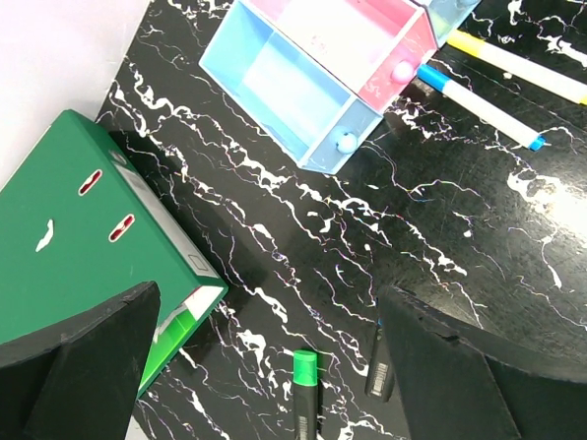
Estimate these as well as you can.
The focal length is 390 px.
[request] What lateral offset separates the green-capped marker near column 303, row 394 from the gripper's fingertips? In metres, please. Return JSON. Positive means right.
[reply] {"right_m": 0.033}
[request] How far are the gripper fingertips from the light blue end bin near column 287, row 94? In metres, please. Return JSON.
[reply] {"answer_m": 0.322}
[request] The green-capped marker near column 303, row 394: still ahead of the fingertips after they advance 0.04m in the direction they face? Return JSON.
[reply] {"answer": true}
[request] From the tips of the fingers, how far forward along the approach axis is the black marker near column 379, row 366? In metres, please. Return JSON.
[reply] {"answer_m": 0.062}
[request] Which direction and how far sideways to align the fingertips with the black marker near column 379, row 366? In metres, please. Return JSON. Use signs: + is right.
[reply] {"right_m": 0.102}
